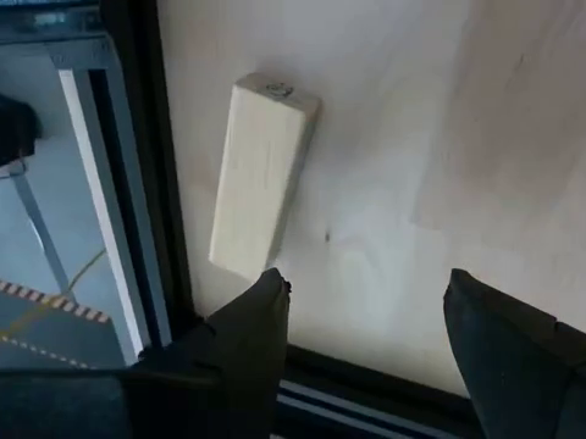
the black frame rail located at 136,183 lateral side relative to the gripper: left
jaw tip to the tan wood bar located at 261,172 distance: 5 cm
Cam view up-or-down from the gripper axis for the black frame rail located at 136,183: up
